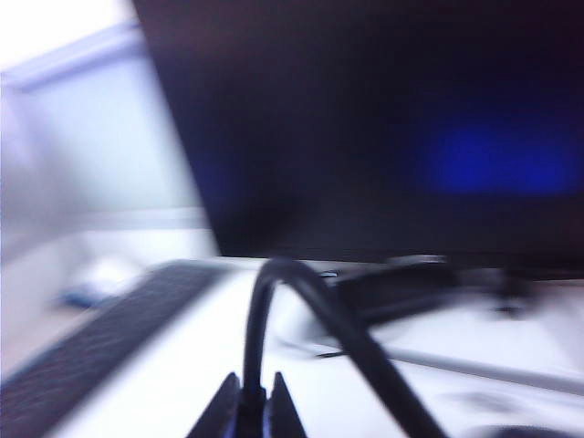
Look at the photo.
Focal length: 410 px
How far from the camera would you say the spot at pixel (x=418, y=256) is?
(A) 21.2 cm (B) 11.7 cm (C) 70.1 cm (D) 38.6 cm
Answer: D
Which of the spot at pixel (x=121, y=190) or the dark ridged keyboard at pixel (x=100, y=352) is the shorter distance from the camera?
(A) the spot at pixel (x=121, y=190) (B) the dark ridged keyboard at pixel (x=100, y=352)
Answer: B
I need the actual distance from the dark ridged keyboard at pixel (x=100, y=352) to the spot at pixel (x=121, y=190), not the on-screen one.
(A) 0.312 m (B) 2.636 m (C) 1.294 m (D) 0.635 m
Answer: A
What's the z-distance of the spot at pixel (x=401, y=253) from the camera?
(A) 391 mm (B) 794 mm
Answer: A
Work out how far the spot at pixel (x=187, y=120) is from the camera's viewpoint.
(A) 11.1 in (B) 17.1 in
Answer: B
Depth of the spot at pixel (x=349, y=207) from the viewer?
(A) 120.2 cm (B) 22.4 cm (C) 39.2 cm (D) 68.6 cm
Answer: C
